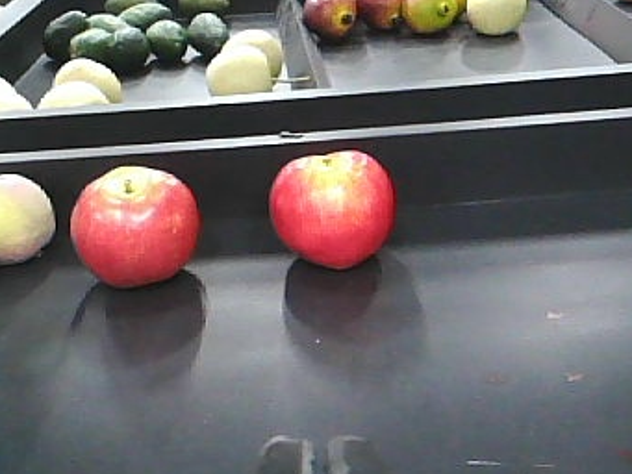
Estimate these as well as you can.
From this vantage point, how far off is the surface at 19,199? The depth is 77.1 centimeters.
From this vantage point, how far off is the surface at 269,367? The depth is 61.7 centimeters.
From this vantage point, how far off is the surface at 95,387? The depth is 61.0 centimeters.
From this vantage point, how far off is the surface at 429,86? The depth is 91.4 centimeters.
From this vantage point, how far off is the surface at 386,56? The depth is 129.3 centimeters.
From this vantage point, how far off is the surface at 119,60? The depth is 127.8 centimeters.
